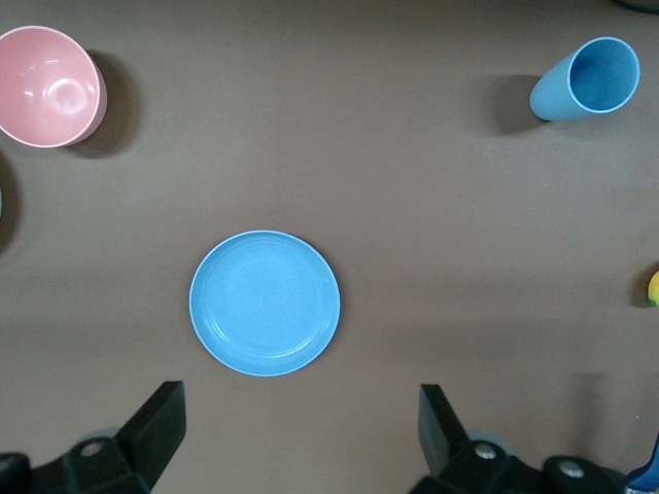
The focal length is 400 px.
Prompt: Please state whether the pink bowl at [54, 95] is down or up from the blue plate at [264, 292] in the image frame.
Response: Up.

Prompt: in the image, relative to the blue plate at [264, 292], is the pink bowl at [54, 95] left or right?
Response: Left.

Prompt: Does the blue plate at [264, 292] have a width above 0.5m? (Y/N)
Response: N.

